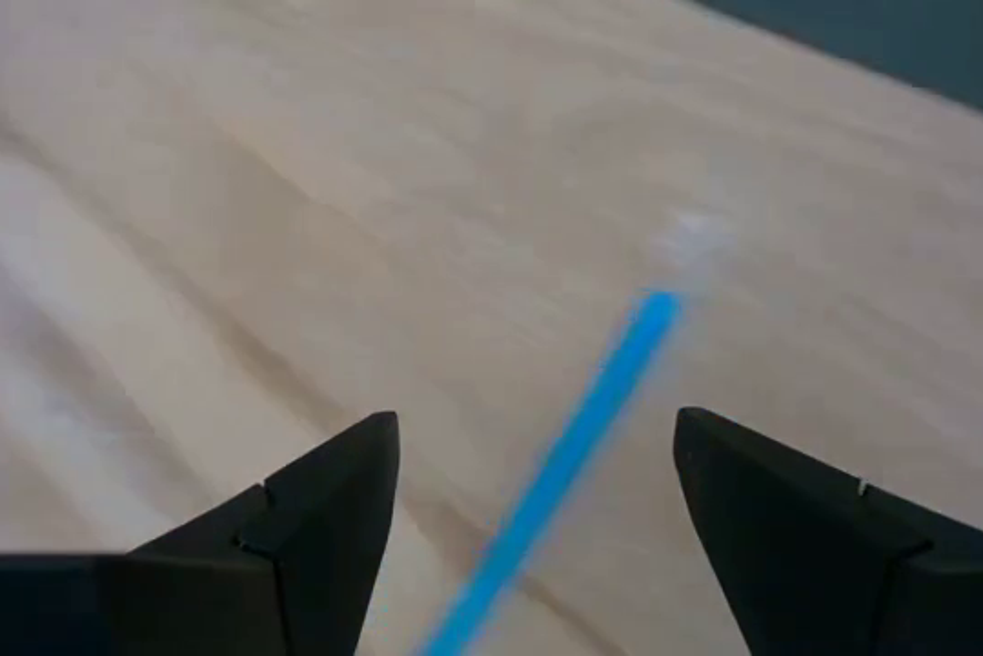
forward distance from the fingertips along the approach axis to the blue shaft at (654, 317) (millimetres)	37
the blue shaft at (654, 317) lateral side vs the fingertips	right
